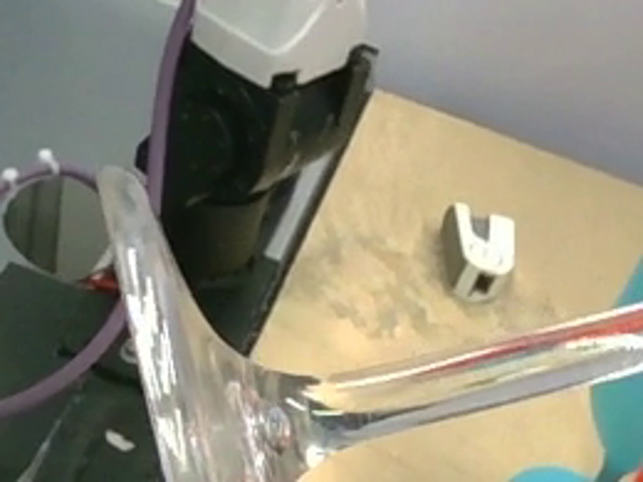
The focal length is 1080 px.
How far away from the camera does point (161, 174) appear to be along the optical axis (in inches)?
19.56

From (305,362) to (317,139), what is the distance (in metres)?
0.124

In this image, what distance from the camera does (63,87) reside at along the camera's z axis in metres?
0.683

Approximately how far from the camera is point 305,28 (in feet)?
1.496

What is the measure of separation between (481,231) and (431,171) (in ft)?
0.282

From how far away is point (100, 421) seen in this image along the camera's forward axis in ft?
1.613

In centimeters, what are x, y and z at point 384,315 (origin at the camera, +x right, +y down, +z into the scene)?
(3.4, 4.3, 61.1)

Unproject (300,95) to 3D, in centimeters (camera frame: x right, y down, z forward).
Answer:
(-1.0, -6.2, 47.9)

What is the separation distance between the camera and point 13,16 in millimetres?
730

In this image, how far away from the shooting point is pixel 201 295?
564 millimetres

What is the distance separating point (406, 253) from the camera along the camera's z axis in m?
0.660

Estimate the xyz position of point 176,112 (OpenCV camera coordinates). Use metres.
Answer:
(-0.066, -0.056, 0.491)

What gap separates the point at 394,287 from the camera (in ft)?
2.073

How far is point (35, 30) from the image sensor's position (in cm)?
72.4

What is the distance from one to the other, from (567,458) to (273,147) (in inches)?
9.05
